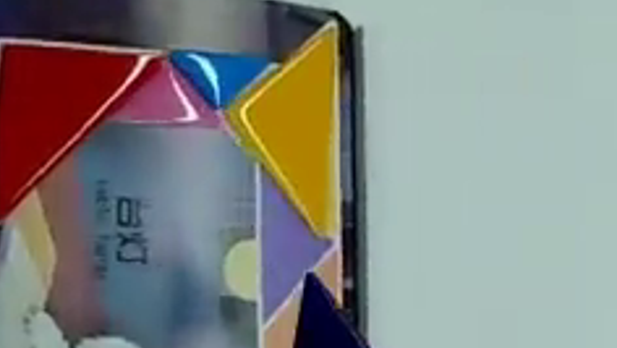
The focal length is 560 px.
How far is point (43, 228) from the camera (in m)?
0.161
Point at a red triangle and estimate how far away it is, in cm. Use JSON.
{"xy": [53, 90], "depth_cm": 16.8}
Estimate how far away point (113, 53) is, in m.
0.180
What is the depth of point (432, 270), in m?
0.258
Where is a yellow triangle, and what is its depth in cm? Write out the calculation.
Pixel: (286, 113)
Opposite edges: (236, 132), (333, 130)
Size in the image = sqrt((333 - 236)**2 + (132 - 130)**2) = 97 px
Real size ~ 3.8 cm
Depth = focal length * real size / size in the image = 560 * 3.8 / 97 = 21.9 cm
